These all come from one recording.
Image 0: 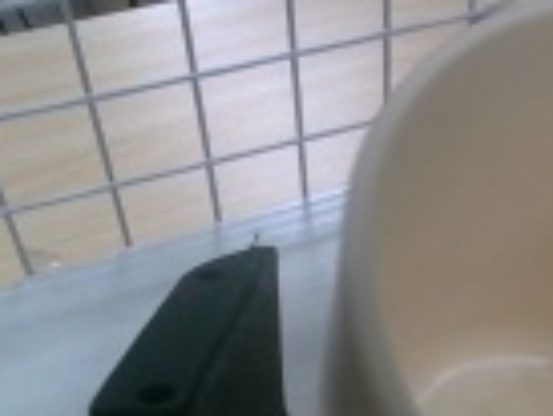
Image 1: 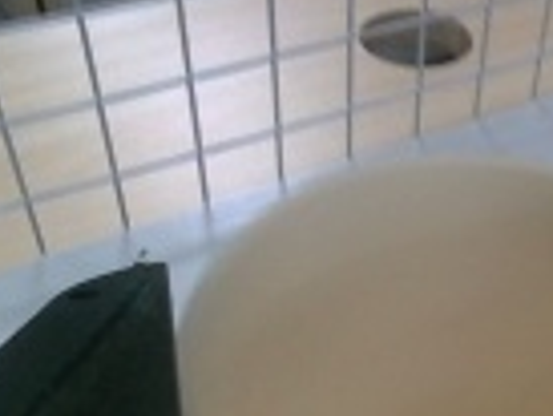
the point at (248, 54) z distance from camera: 37.7 cm
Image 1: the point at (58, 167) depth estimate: 32.4 cm
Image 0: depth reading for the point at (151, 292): 23.1 cm
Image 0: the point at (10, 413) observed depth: 20.5 cm
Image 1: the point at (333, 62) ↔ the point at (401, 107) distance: 4.5 cm
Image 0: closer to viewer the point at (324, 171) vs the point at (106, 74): the point at (324, 171)
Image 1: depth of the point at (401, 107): 33.9 cm
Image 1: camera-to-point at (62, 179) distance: 31.9 cm
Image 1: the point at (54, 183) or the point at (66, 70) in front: the point at (54, 183)
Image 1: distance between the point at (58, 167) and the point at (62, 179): 0.8 cm
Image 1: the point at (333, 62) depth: 37.0 cm
